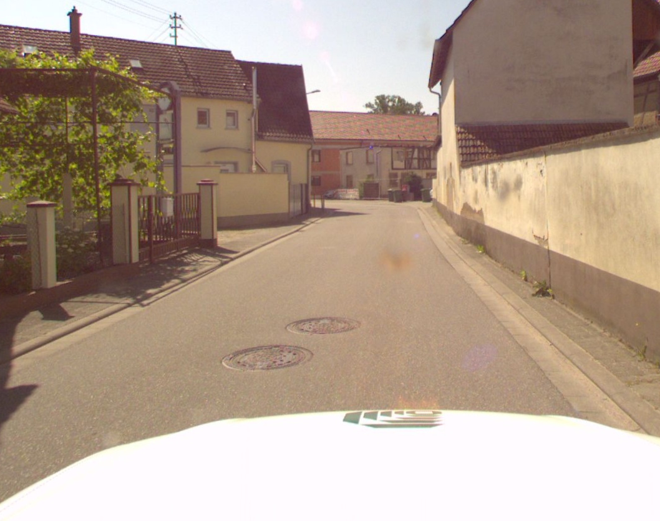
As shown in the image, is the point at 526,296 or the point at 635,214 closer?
the point at 635,214

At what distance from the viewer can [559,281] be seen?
725 cm

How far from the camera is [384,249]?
14131 millimetres

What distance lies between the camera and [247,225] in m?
24.7

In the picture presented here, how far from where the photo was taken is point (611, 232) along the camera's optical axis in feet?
18.0

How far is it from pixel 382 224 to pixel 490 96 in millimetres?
7647

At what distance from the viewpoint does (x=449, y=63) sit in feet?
59.5

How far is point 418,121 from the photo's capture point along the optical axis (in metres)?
76.9

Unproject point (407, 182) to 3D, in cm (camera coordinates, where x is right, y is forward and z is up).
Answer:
(713, 5351, 703)

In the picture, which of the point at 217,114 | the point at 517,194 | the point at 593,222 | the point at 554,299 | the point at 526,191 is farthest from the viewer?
the point at 217,114

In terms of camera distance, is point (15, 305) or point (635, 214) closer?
point (635, 214)

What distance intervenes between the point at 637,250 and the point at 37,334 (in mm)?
6227

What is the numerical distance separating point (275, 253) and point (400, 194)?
36.0 m

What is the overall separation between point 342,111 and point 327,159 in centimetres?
818

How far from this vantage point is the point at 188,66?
31.1 meters

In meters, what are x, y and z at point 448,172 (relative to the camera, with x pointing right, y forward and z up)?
(4.26, 20.78, 3.09)

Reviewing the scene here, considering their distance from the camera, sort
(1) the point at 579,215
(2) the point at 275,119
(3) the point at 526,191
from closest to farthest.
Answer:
1. (1) the point at 579,215
2. (3) the point at 526,191
3. (2) the point at 275,119

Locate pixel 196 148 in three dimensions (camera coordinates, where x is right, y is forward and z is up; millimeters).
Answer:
(-6337, 29750, 5480)

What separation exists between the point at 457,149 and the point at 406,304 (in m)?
9.44

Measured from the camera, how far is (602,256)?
18.8 feet

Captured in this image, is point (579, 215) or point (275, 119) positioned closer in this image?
point (579, 215)

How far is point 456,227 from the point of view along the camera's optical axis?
17.6m

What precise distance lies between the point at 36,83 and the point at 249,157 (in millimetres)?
18626
